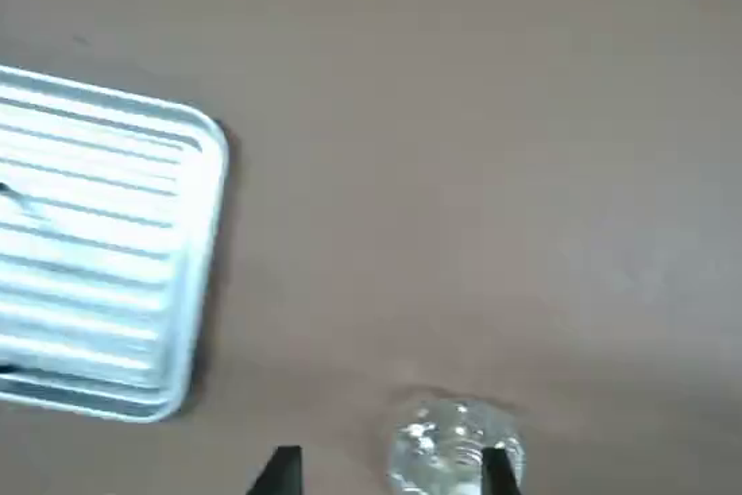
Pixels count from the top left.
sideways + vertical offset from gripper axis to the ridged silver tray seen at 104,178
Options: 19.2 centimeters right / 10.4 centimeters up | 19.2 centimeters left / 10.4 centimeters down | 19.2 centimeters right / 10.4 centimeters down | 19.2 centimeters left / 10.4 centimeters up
19.2 centimeters left / 10.4 centimeters up
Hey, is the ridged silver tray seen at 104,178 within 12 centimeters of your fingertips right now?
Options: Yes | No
No
